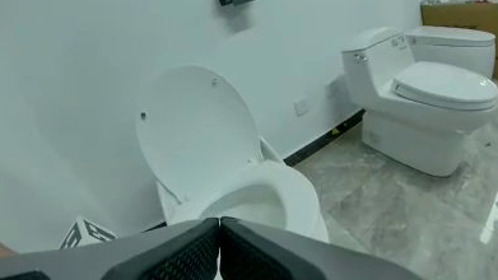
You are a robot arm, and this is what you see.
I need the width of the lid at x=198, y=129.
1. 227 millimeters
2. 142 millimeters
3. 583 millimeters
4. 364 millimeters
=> 4.
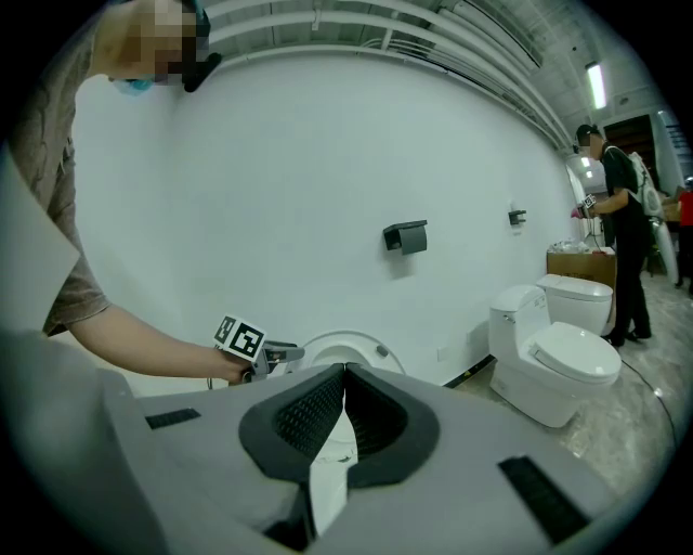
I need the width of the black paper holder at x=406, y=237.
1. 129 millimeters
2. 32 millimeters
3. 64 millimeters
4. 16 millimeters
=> 1.
